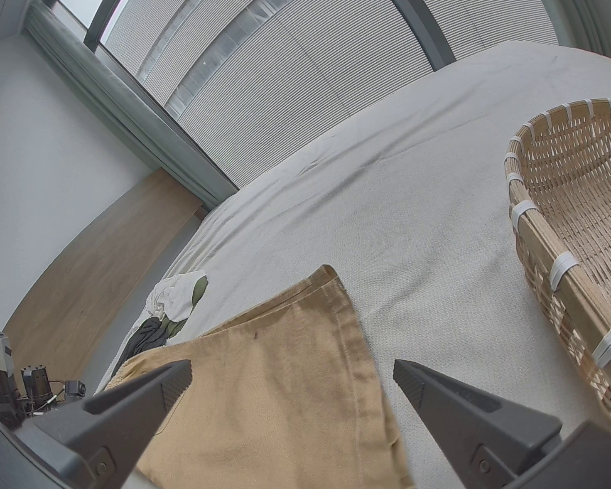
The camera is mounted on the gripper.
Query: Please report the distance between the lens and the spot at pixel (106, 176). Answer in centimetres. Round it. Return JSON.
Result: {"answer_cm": 95}
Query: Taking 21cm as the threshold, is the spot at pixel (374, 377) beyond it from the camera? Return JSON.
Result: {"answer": false}
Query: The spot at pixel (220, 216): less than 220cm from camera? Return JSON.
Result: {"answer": true}
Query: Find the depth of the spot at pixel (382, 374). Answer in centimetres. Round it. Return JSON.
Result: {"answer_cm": 14}
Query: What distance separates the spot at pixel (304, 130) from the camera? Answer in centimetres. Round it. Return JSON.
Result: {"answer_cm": 109}
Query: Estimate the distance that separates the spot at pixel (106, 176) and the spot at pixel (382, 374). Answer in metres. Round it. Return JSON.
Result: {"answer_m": 1.57}
